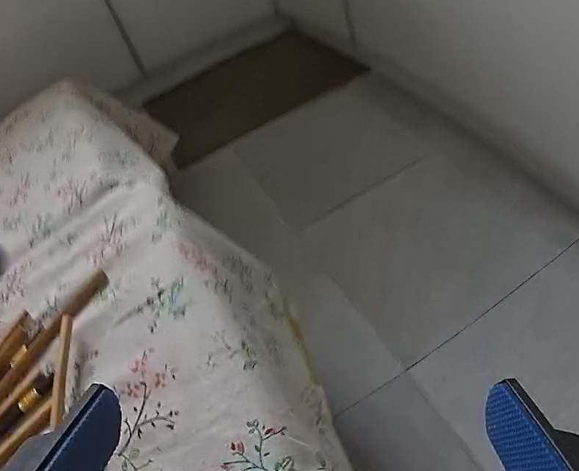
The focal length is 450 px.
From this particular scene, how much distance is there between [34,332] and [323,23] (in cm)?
91.4

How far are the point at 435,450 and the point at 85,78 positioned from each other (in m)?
1.101

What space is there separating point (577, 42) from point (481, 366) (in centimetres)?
40.6

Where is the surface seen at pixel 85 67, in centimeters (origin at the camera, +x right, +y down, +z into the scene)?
(-51.4, -42.8, 100.8)

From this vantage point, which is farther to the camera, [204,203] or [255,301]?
[204,203]

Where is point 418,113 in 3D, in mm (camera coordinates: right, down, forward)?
(252, -243, 848)

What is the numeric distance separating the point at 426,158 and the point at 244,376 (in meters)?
0.620

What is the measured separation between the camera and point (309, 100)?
38.21 inches

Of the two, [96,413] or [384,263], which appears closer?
[96,413]

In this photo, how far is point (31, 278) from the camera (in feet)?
1.169

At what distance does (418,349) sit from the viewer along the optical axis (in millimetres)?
550

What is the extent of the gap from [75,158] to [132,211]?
16.5 centimetres

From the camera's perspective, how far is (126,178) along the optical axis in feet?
1.402

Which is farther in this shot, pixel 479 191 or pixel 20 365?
pixel 479 191

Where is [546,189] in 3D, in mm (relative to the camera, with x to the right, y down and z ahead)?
(412, -79, 645)

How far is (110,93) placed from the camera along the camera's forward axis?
3.571 ft

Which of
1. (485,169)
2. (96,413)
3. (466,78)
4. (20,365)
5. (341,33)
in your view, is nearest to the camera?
(96,413)

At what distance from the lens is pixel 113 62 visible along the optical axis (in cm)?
104.0

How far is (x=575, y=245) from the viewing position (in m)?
0.569

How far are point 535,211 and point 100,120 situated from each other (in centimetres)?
63.9

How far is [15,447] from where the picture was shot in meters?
0.249

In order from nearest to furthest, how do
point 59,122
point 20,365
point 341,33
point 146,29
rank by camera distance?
point 20,365 < point 59,122 < point 341,33 < point 146,29

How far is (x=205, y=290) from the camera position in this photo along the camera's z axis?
292mm
